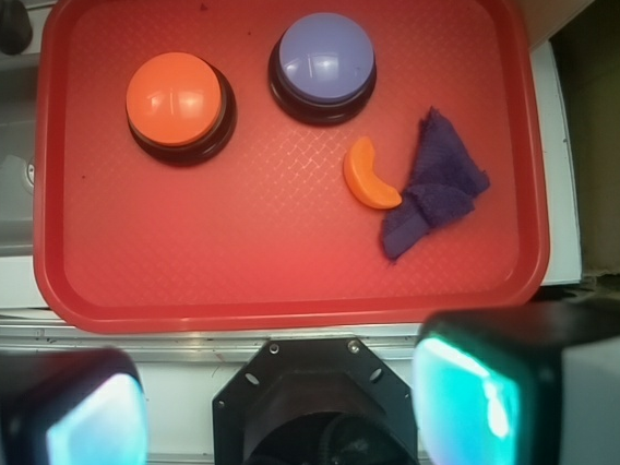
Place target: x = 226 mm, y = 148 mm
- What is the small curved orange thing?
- A curved, wedge-shaped orange piece
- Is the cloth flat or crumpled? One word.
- Crumpled
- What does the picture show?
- A red tray holds an orange button, a purple button, a curved orange piece and a purple cloth, with parts of a gripper at the bottom edge.
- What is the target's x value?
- The target's x value is 226 mm.
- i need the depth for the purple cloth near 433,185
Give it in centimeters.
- 27.9 cm
